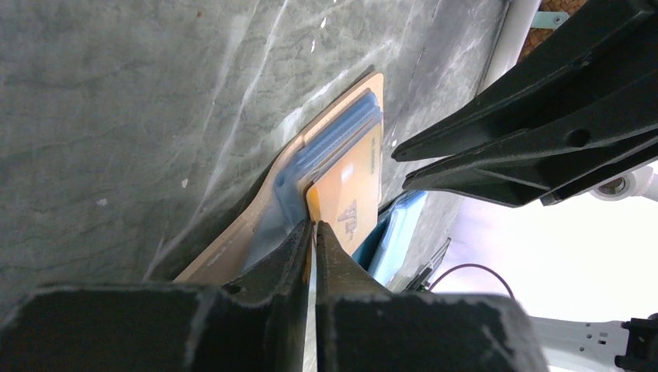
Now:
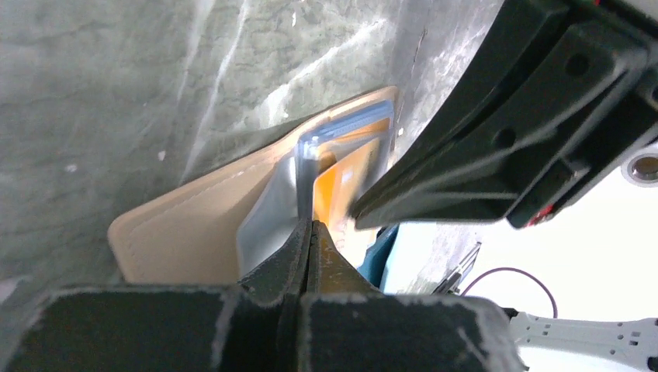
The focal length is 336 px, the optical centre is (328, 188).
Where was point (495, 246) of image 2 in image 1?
[463, 242]
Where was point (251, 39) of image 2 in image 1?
[274, 67]
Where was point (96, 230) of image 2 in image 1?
[120, 259]
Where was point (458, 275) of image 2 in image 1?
[429, 270]
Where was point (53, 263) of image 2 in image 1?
hidden
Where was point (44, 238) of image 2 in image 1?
[72, 270]
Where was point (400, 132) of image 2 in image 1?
[394, 143]
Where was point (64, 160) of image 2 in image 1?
[96, 195]
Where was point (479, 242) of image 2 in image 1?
[449, 238]
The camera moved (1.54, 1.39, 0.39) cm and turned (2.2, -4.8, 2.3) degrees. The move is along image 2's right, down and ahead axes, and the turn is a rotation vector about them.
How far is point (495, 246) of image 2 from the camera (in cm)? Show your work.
In image 1: (463, 242)
Lens distortion: small
With the camera's turn undone = (463, 242) rotated by (-2.2, 4.8, -2.3) degrees = (500, 251)
Parallax in x = 500 - 495 = 5 px, too small to triangulate
Depth ≈ 80.7 cm
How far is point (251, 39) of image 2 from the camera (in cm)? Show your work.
In image 1: (274, 67)
Lens distortion: small
With the camera's turn undone = (274, 67) rotated by (-2.2, 4.8, -2.3) degrees = (299, 84)
Parallax in x = 299 - 251 = 48 px
Pixels from centre = 299 - 328 = -29 px
Depth = (focal length · move right - pixels from centre · move ahead) / parallax = (336 · 1.54 - (-29) · 0.39) / 48 = (517.44 - (-11.31)) / 48 = 528.75 / 48 = 11.0 cm
